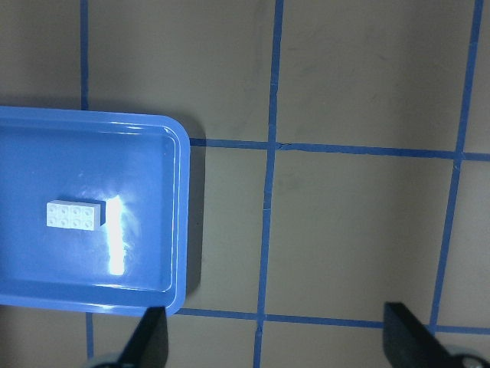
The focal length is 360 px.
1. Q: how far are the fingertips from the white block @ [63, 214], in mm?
398 mm away.
